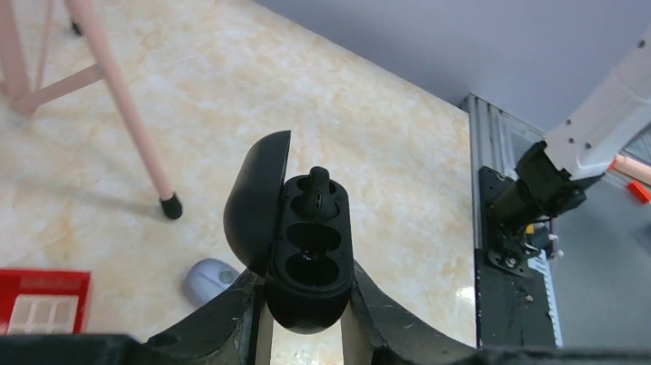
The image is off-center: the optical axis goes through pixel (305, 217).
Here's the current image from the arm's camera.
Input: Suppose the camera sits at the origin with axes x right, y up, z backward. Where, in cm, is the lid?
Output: [-1.4, 0.3, -10.2]
